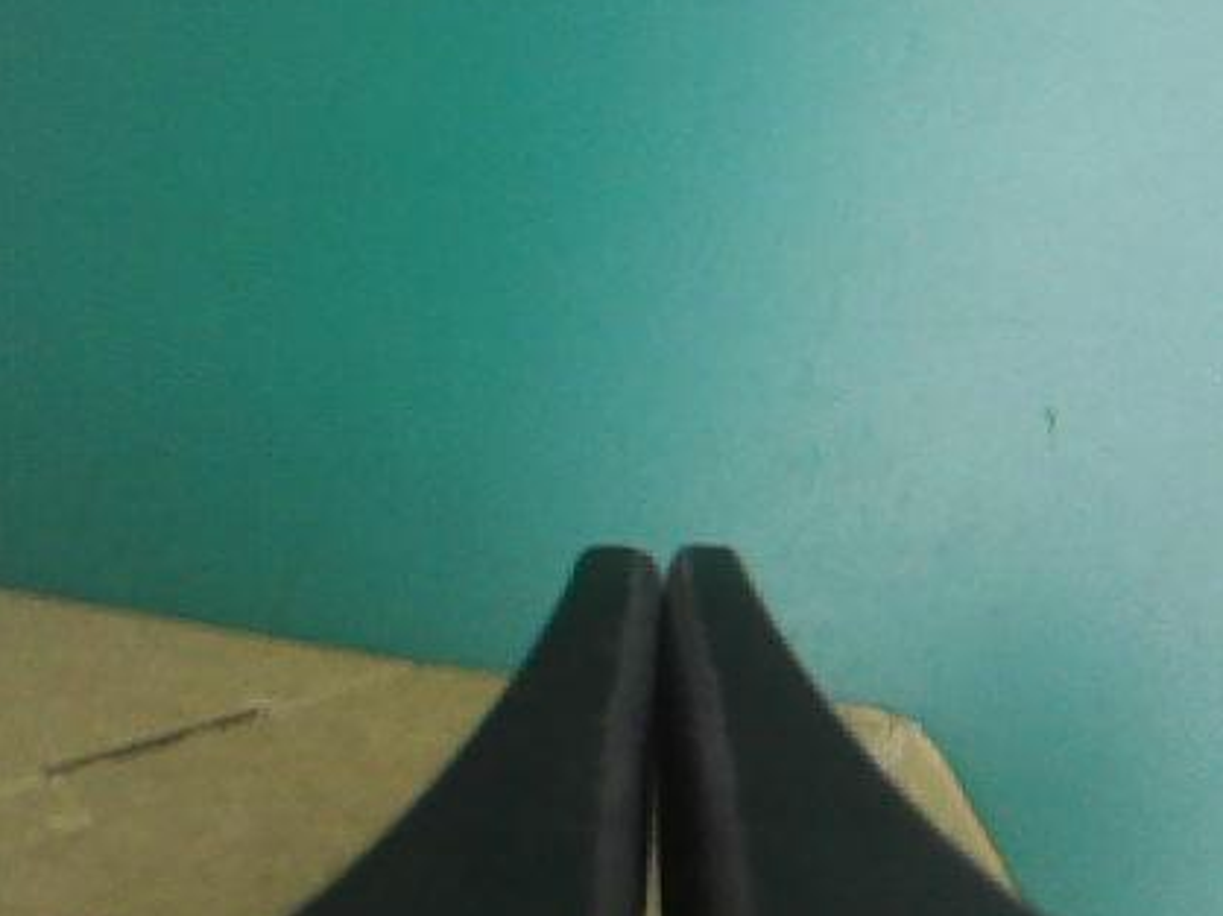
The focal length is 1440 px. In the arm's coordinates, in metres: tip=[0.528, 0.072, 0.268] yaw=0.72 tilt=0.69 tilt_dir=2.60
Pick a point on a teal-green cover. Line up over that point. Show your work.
Teal-green cover: at (940, 77)
Going straight down, the gripper lands at: (858, 683)
Gap right in the image ≈ 0.021 m
Gap up in the image ≈ 0.128 m
Image right, in the arm's axes = (cos(yaw), sin(yaw)) = (cos(0.72), sin(0.72)) = (0.752, 0.659)
Image up, in the arm's axes = (-sin(yaw), cos(yaw)) = (-0.659, 0.752)
Move = gap right × image right + gap up × image up = 0.021 × (0.752, 0.659) + 0.128 × (-0.659, 0.752) = (-0.069, 0.110) m
Target = tip + move = (0.528, 0.072) + (-0.069, 0.110) = (0.459, 0.182) m
Distance to move = √((-0.069)² + 0.110²) = 0.130 m
Lined up before the move (within 0.02 m)? 0.130 ≥ 0.02, so no
